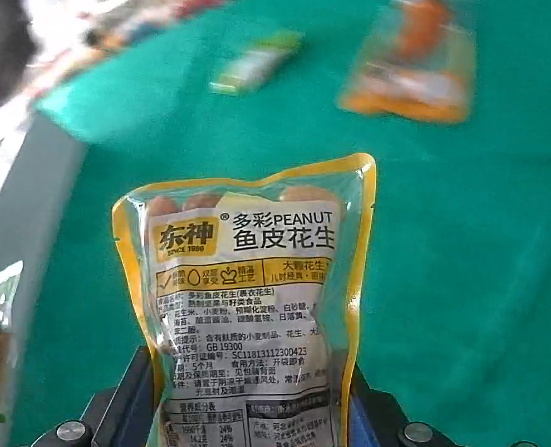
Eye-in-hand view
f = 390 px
Prompt: How long would a straight line from the orange pack located at (416, 54) to the spot at pixel (27, 46) be?
Response: 186.2 cm

Prompt: Tell me the distance between the camera and the orange pack located at (416, 54).
Response: 29.1 cm

Prompt: I'd like to know the distance between the spot at pixel (178, 125) and the cloth located at (529, 280).
Response: 36.3 cm

Prompt: which of the spot at pixel (102, 281) and the yellow-edged peanut pack located at (252, 343) does the camera see from farther away
Response: the spot at pixel (102, 281)

